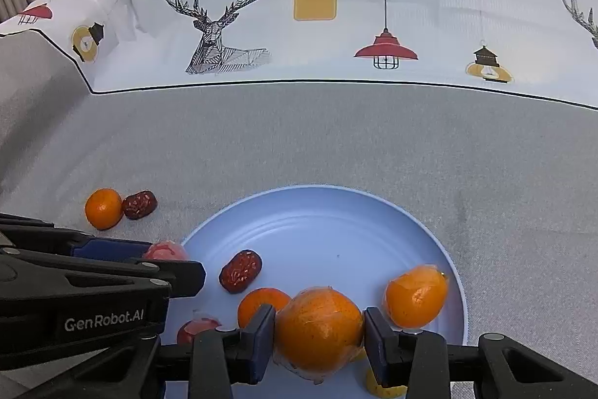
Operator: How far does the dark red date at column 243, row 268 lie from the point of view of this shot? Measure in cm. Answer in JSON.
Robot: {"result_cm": 24.6}
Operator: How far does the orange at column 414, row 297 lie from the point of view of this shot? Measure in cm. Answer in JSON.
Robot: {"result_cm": 20.7}
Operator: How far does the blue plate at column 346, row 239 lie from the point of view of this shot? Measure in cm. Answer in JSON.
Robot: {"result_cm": 26.7}
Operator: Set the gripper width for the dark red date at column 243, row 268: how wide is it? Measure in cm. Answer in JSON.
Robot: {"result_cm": 2.1}
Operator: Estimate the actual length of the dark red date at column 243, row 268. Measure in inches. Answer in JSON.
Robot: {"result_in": 1.3}
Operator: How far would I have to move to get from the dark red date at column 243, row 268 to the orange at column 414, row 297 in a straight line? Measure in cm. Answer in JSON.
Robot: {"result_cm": 11.5}
